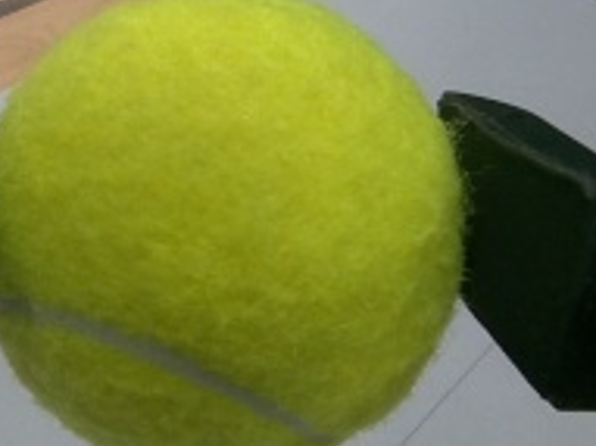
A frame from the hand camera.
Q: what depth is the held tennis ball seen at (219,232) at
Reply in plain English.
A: Relative to the camera, the held tennis ball seen at (219,232) sits at a depth of 8.0 centimeters.
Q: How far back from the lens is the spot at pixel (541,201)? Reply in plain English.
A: The spot at pixel (541,201) lies at roughly 9.2 centimeters from the camera.
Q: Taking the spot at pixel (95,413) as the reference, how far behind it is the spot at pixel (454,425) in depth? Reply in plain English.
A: In this image, the spot at pixel (454,425) is behind the spot at pixel (95,413) by roughly 21.4 centimeters.
